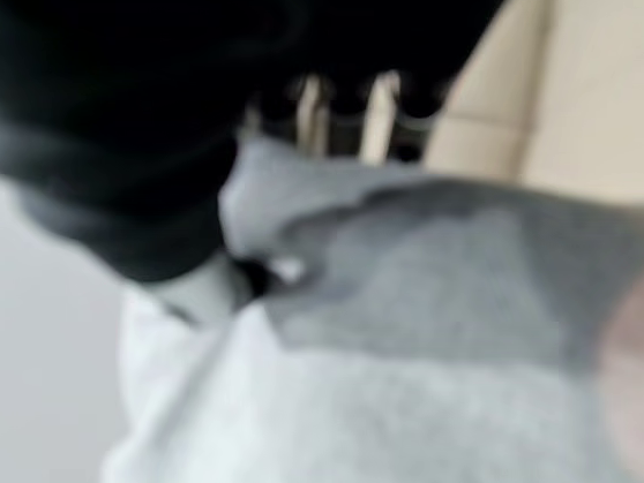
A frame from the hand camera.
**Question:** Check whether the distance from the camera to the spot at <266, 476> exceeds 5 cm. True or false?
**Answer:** True.

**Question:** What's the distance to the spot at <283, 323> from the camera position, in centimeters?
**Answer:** About 11.0 cm.

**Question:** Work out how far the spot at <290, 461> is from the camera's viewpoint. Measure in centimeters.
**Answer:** About 9.4 cm.

